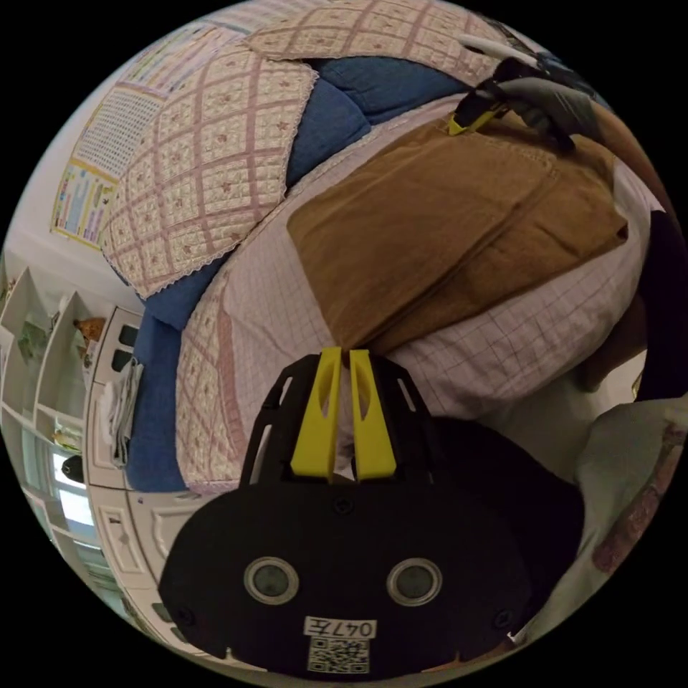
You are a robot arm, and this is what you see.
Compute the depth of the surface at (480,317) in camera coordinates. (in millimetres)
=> 279
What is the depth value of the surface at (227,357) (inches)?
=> 26.6
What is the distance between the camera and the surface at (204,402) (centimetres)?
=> 76.1
